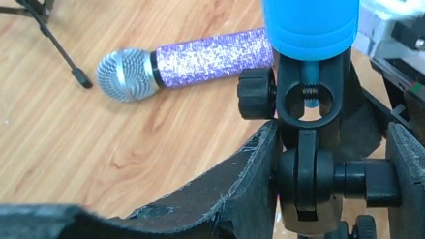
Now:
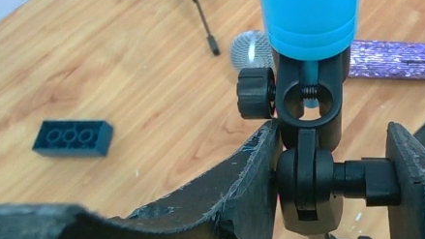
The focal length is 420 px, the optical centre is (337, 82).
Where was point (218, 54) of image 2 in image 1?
[90, 87]
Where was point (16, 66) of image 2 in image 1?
out of view
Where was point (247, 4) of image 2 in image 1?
[114, 25]
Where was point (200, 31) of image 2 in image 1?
[65, 67]
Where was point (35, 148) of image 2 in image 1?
out of view
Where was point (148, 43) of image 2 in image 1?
[5, 94]
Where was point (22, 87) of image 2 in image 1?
out of view
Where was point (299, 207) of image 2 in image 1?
on the gripper
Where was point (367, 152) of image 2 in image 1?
hidden
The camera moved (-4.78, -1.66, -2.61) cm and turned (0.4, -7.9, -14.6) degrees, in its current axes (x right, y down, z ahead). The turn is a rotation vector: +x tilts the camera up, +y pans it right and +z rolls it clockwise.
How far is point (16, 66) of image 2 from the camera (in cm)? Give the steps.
In image 1: out of view, so can't triangulate
Depth by eye ≈ 47.5 cm
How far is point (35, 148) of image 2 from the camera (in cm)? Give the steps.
In image 1: out of view, so can't triangulate
Depth by eye ≈ 39.7 cm
